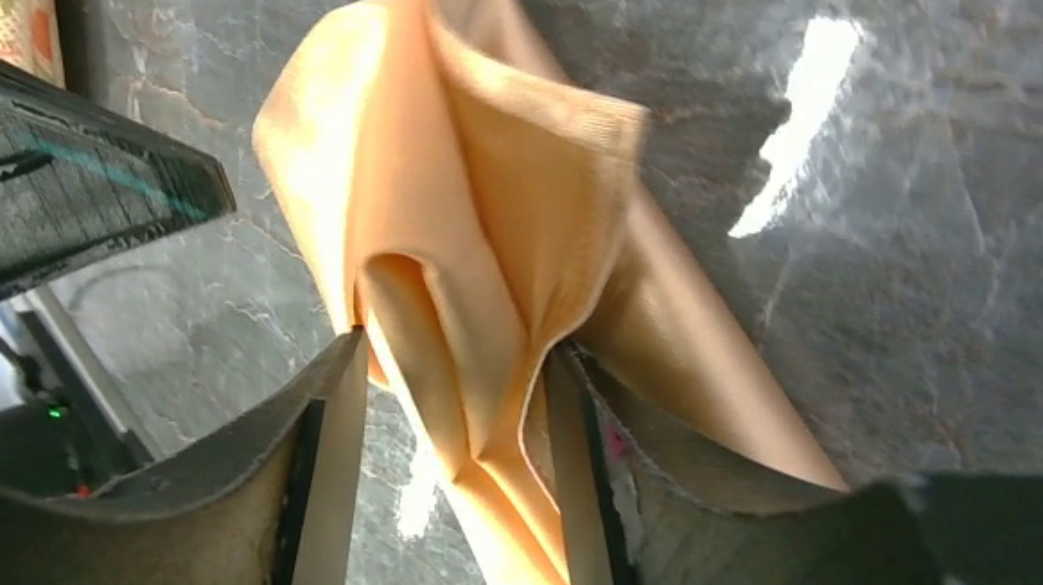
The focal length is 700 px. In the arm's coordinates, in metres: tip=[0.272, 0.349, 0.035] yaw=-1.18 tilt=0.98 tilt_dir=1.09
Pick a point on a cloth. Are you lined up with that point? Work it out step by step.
Cloth: pixel (474, 221)
Spot straight below the gripper: (456, 352)
Gap right in the picture ~ 0.010 m
Gap up in the picture ~ 0.029 m
Picture right, in the arm's axes = (cos(yaw), sin(yaw)) = (cos(-1.18), sin(-1.18)) = (0.381, -0.925)
Picture up, in the arm's axes = (-sin(yaw), cos(yaw)) = (0.925, 0.381)
Move = gap right * picture right + gap up * picture up = 0.010 * (0.381, -0.925) + 0.029 * (0.925, 0.381) = (0.031, 0.002) m
Goal = tip + move = (0.272, 0.349) + (0.031, 0.002) = (0.303, 0.351) m
Distance to move = sqrt(0.031**2 + 0.002**2) = 0.031 m
Lined up (within 0.02 m)? 0.031 >= 0.02, so no
